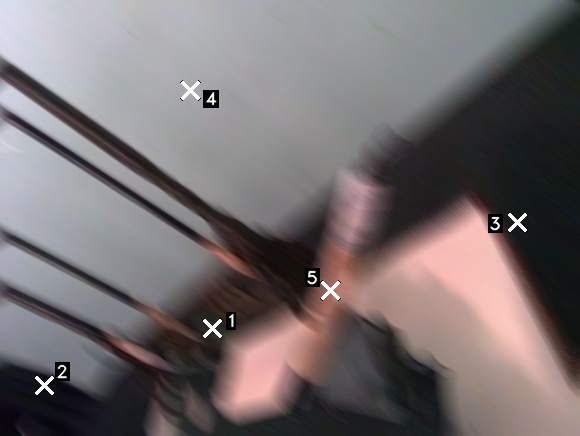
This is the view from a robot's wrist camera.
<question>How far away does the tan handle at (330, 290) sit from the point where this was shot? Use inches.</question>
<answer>6.6 in.</answer>
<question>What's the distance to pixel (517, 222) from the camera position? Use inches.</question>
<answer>Pixel (517, 222) sits about 9.1 in away.</answer>
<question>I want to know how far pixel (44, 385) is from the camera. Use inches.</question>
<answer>I'd estimate 34.6 in.</answer>
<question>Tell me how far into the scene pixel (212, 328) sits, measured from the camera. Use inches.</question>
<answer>Depth: 14.5 in.</answer>
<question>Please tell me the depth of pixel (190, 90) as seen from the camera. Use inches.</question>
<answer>15.3 in or so.</answer>
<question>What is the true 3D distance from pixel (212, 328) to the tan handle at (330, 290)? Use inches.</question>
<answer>Approximately 9.3 in.</answer>
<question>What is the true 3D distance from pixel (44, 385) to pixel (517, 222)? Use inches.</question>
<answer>It comes to 42.5 in.</answer>
